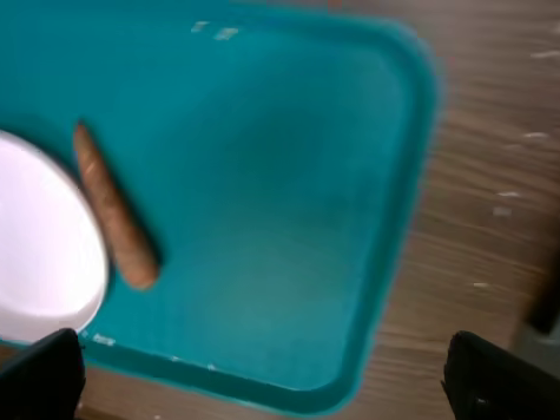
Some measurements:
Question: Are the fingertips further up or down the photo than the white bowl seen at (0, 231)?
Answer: down

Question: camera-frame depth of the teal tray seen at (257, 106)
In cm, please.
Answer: 25.3

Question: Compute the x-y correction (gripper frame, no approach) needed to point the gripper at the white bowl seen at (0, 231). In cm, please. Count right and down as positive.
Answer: [-22.0, 7.6]

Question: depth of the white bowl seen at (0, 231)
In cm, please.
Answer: 31.7

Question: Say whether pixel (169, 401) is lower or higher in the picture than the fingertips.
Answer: lower

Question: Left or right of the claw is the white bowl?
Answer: left

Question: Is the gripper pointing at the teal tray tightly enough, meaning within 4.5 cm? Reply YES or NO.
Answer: YES

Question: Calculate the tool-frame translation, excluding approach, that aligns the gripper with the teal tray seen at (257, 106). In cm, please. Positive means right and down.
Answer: [-0.5, -2.9]

